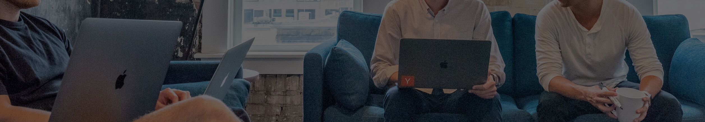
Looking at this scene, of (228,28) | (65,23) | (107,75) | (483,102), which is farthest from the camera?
(228,28)

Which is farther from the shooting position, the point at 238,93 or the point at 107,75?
the point at 238,93

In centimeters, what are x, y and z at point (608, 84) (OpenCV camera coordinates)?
(97, 9, 162)

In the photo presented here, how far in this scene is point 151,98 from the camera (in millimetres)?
853

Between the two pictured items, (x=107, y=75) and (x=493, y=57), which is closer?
(x=107, y=75)

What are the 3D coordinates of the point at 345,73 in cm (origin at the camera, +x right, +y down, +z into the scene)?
(-3, 5, 153)

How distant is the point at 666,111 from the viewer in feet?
4.37

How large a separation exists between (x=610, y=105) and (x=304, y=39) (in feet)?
5.62

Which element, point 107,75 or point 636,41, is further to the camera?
point 636,41

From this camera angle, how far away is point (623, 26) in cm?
161

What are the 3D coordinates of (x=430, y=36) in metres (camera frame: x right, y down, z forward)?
(0.30, -0.10, 1.66)

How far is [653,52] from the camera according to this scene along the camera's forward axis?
1.58 m

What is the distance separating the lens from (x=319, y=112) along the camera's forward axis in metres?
1.50

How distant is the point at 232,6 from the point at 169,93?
1567 mm

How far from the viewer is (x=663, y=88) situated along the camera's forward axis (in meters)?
1.86

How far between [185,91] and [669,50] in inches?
79.9

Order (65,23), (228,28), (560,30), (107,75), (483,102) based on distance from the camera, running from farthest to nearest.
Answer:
(228,28) > (65,23) > (560,30) > (483,102) > (107,75)

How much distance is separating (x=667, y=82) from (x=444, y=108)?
1.14 meters

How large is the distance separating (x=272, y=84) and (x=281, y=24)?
0.38 m

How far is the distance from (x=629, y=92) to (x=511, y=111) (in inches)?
15.2

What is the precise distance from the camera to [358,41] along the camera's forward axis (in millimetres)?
2062

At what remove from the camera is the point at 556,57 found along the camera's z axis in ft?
5.22

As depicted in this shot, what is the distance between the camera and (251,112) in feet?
8.41
